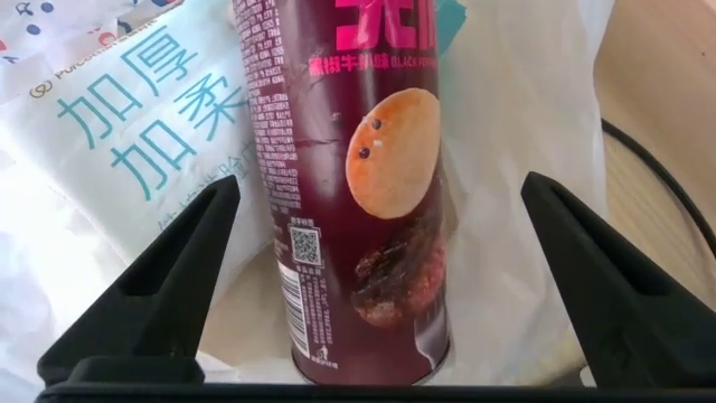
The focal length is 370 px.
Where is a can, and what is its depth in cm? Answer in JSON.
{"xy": [358, 191], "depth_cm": 10.5}
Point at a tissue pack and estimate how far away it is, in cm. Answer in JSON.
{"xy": [123, 123], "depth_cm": 13.5}
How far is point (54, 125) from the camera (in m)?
0.133
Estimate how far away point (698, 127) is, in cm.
26.7
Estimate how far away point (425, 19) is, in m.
0.106
